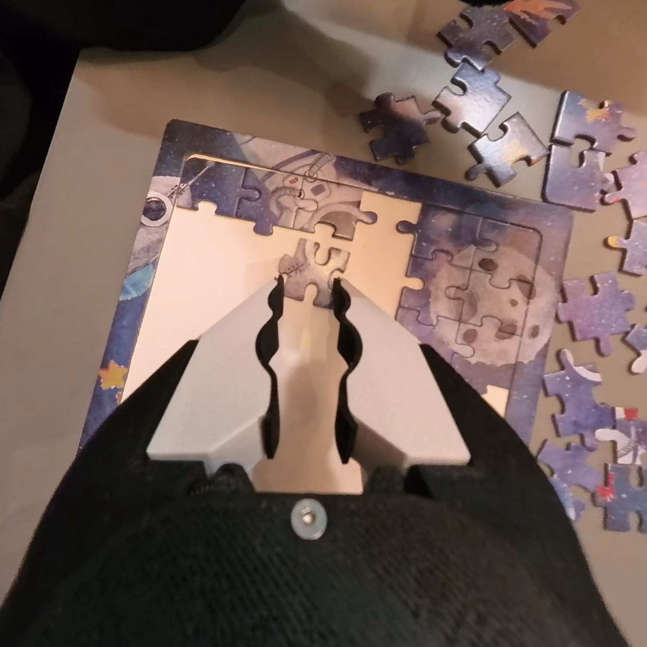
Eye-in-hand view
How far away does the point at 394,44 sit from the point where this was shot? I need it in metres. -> 0.158 m
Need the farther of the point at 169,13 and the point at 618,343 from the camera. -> The point at 618,343
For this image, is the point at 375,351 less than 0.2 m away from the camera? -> Yes
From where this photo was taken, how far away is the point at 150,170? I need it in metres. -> 0.154 m
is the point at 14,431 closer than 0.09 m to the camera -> No
